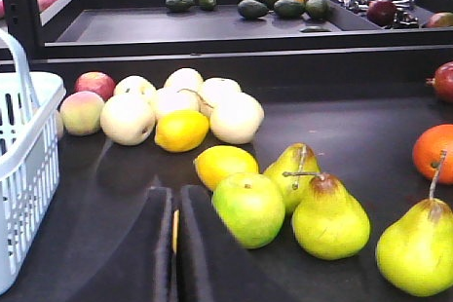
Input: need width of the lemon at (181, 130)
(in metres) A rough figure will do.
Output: My estimate is 0.08 metres.
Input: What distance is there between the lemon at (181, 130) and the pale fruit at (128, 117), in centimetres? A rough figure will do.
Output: approx 9 centimetres
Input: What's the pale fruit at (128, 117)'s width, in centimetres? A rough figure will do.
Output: Best guess: 8 centimetres.
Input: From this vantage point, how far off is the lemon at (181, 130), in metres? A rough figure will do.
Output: It's 0.71 metres away.
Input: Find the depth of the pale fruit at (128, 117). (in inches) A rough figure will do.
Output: That's 29 inches.
